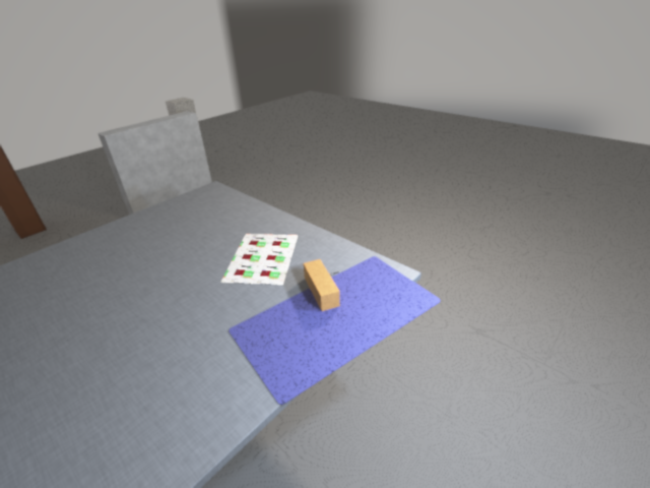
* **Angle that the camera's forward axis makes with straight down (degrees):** 56
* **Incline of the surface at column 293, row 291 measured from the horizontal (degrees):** 2
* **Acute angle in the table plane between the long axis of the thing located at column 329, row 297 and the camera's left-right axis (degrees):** 70
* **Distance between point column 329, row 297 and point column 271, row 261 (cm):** 32.5
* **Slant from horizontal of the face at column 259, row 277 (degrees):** 0
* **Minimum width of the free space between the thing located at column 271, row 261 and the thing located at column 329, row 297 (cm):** 6.6
